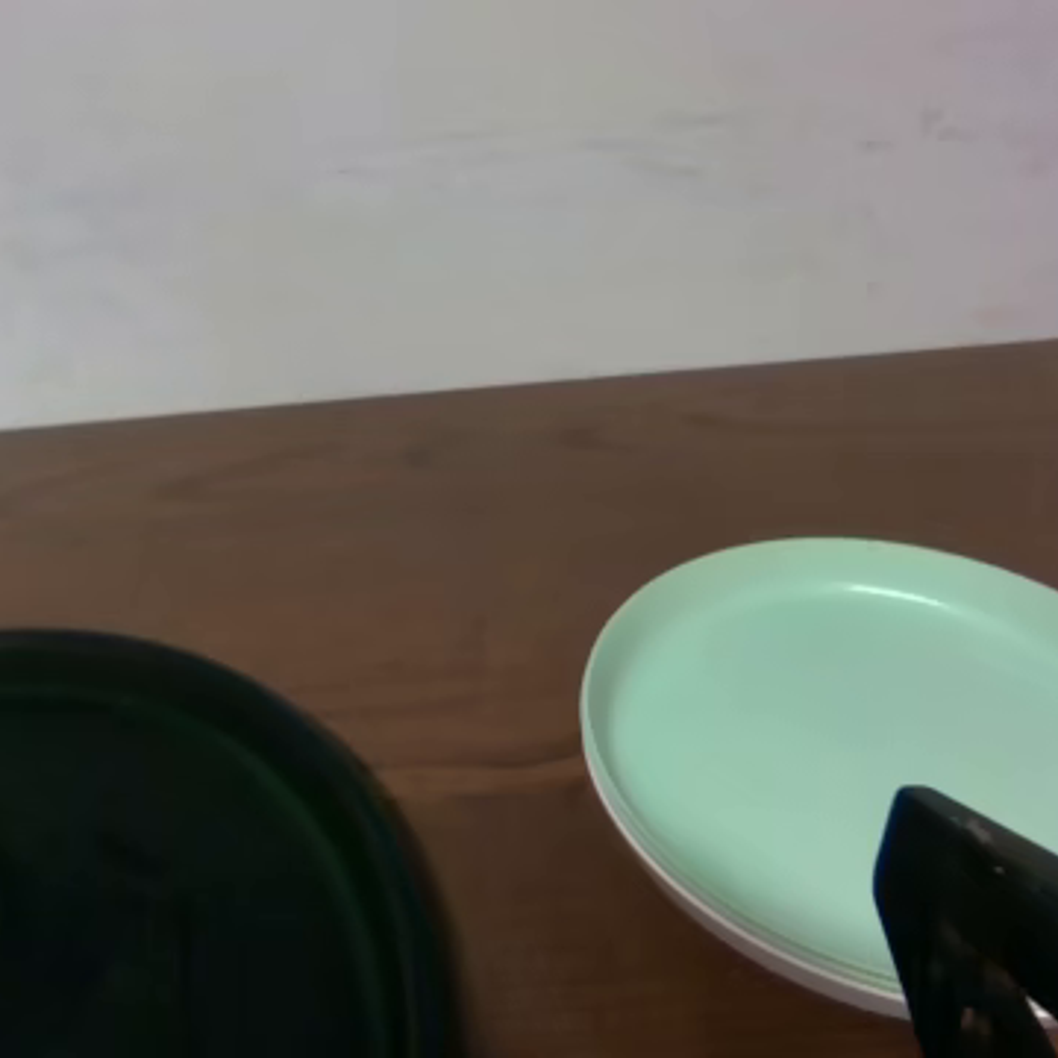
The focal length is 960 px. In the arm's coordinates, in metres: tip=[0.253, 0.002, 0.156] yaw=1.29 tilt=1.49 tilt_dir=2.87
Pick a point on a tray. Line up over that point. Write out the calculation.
Tray: pixel (48, 824)
Where the gripper would land: below the picture
Error right in the picture ≈ -0.138 m
Error up in the picture ≈ 0.166 m
Picture right, in the arm's axes = (cos(yaw), sin(yaw)) = (cos(1.29), sin(1.29)) = (0.277, 0.961)
Picture up, in the arm's axes = (-sin(yaw), cos(yaw)) = (-0.961, 0.277)
Move = error right × picture right + error up × picture up = -0.138 × (0.277, 0.961) + 0.166 × (-0.961, 0.277) = (-0.198, -0.087) m
Target = tip + move = (0.253, 0.002) + (-0.198, -0.087) = (0.055, -0.085) m
Distance to move = √((-0.198)² + (-0.087)²) = 0.216 m
Lined up before moving (within 0.02 m)? 0.216 ≥ 0.02, so no
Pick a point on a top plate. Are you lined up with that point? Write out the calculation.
Top plate: pixel (927, 721)
Where the gripper would land: below the picture
Error right in the picture ≈ 0.164 m
Error up in the picture ≈ 0.184 m
Picture right, in the arm's axes = (cos(yaw), sin(yaw)) = (cos(1.29), sin(1.29)) = (0.277, 0.961)
Picture up, in the arm's axes = (-sin(yaw), cos(yaw)) = (-0.961, 0.277)
Move = error right × picture right + error up × picture up = 0.164 × (0.277, 0.961) + 0.184 × (-0.961, 0.277) = (-0.131, 0.209) m
Target = tip + move = (0.253, 0.002) + (-0.131, 0.209) = (0.122, 0.211) m
Distance to move = √((-0.131)² + 0.209²) = 0.247 m
Lined up (within 0.02 m)? 0.247 ≥ 0.02, so no
